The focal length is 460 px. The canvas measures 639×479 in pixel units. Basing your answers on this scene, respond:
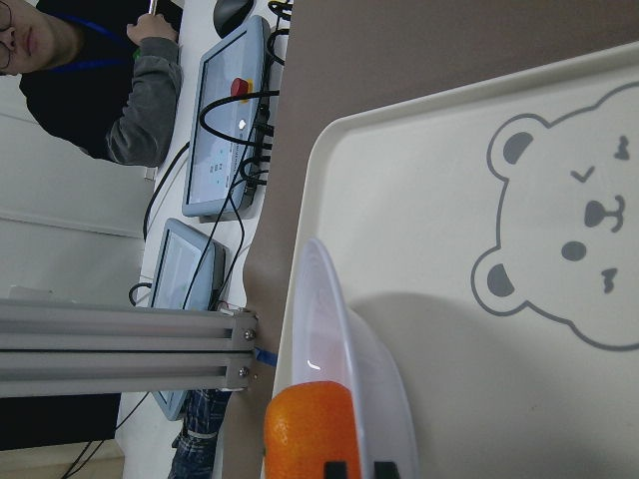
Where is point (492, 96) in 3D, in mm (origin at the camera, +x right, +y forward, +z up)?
(94, 252, 77)

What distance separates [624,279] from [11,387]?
1.165ft

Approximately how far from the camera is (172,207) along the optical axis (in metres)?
0.924

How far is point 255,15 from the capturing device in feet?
2.243

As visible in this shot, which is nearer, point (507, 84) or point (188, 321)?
point (507, 84)

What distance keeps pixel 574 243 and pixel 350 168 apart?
172mm

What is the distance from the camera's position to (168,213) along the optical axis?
36.97 inches

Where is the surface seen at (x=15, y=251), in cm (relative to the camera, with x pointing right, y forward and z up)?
(-124.7, 188.1, -5.7)

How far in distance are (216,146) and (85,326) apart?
46.3cm

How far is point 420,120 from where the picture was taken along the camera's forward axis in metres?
0.294

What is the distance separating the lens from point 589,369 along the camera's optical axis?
194 millimetres

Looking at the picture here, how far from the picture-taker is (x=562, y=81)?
221mm

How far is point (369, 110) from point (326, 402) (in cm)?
21.8

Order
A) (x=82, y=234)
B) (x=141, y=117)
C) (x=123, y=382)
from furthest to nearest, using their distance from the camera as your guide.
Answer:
(x=82, y=234) > (x=141, y=117) > (x=123, y=382)

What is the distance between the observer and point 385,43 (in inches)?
13.12

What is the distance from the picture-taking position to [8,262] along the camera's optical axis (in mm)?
1862

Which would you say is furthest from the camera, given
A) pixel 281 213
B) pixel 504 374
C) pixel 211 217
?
pixel 211 217

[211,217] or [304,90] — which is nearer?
[304,90]

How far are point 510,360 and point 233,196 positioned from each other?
0.506m

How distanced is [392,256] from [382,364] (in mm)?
106

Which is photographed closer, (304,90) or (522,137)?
(522,137)

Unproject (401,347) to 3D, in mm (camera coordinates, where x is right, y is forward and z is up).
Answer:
(49, 277, -66)

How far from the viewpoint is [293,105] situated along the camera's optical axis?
42.4 cm
